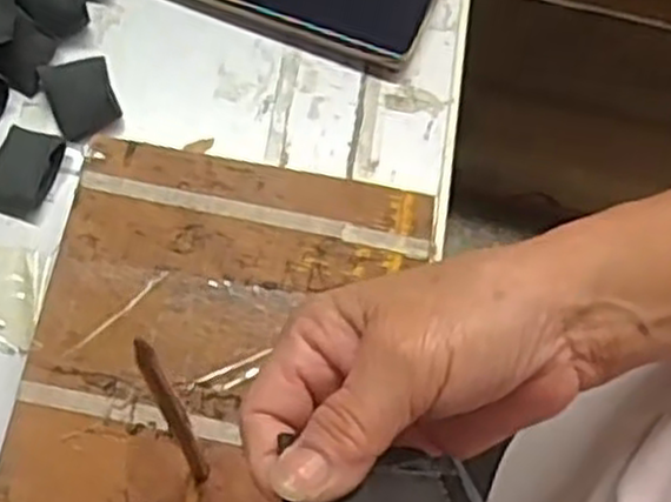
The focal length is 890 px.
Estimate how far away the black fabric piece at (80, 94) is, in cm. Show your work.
Edges: (68, 62), (91, 137)
True span ~ 4.2 cm
Span in the image = sqrt((91 - 68)**2 + (137 - 62)**2) = 78 px
Depth = focal length * true span / span in the image = 890 * 4.2 / 78 = 47.9 cm
